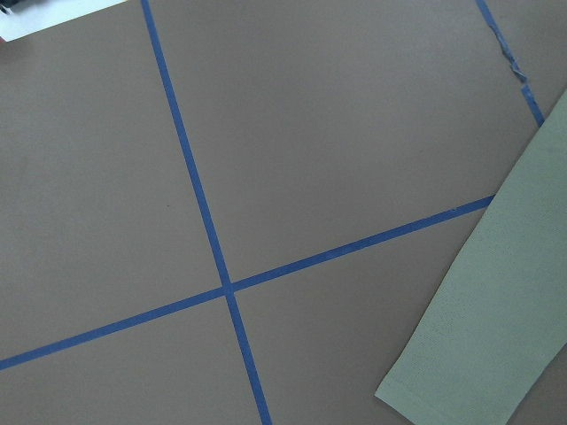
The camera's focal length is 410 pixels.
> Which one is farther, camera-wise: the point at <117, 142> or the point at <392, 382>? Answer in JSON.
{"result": "point at <117, 142>"}
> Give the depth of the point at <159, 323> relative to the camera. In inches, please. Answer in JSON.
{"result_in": 18}
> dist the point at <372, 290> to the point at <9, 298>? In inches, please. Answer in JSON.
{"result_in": 16}
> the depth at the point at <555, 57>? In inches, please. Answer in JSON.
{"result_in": 19}
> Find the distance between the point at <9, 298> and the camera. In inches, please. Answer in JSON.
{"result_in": 18}
